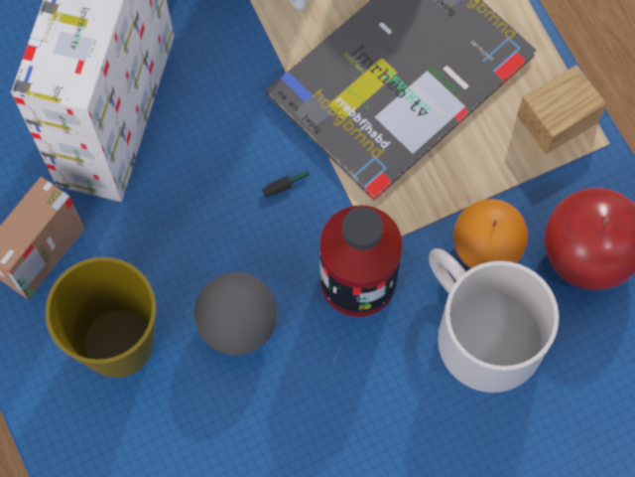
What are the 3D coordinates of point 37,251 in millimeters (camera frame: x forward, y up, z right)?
(1163, -11, -224)

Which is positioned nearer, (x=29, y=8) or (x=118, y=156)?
(x=118, y=156)

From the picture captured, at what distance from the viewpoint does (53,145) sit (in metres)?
1.146

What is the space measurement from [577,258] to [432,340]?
138mm

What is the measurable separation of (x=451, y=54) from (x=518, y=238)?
0.191 m

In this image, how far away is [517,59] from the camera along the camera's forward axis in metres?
1.266

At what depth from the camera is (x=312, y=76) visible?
1262 mm

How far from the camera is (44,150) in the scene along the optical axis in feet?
3.815

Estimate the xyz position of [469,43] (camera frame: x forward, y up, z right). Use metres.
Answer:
(1.271, 0.170, 0.133)

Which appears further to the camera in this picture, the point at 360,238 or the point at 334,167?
the point at 334,167

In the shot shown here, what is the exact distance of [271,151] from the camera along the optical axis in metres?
1.252

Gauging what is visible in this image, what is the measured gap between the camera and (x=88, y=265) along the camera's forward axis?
1.121 meters

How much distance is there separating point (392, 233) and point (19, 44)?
39.9 cm

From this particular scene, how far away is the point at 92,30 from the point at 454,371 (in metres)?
0.392

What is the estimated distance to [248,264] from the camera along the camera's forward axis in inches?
48.01

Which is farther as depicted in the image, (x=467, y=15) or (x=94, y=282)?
(x=467, y=15)

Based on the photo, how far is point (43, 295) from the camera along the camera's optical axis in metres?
1.211
